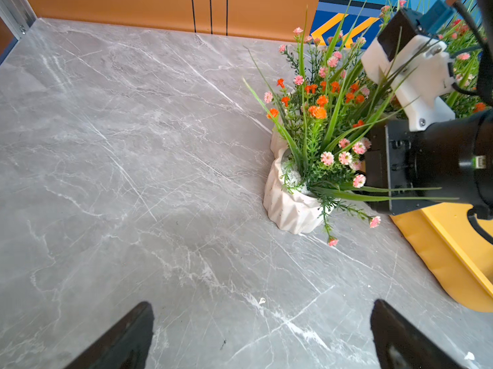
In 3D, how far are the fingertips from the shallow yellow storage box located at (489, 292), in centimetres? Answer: around 26.5 centimetres
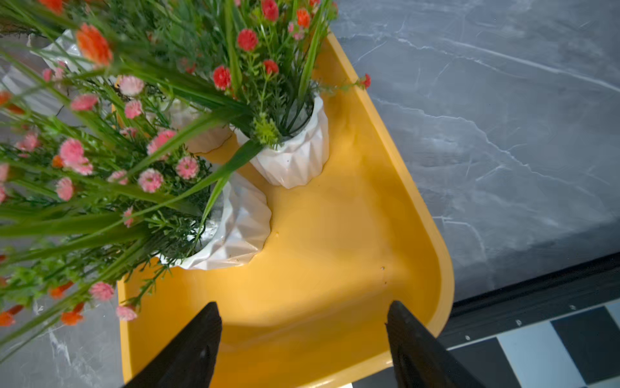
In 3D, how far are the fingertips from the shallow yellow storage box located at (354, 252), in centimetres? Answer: around 13.6 centimetres
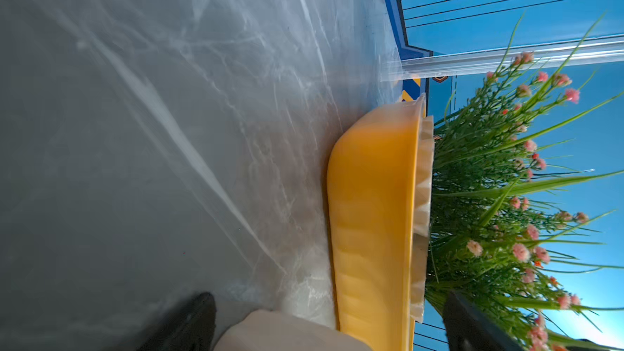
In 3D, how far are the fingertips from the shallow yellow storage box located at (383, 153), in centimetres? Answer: around 10.3 centimetres
